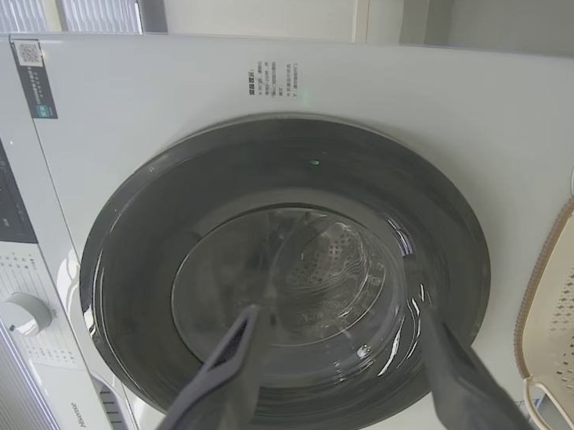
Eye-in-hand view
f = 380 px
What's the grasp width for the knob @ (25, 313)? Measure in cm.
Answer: The knob @ (25, 313) is roughly 5.4 centimetres across.
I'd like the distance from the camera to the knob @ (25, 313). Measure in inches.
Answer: The estimated depth of the knob @ (25, 313) from the camera is 17.1 inches.
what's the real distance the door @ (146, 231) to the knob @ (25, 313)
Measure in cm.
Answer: The vector from the door @ (146, 231) to the knob @ (25, 313) has a length of 20.0 centimetres.
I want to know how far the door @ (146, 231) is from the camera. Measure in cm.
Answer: Seen from the camera, the door @ (146, 231) lies at a depth of 37.8 centimetres.
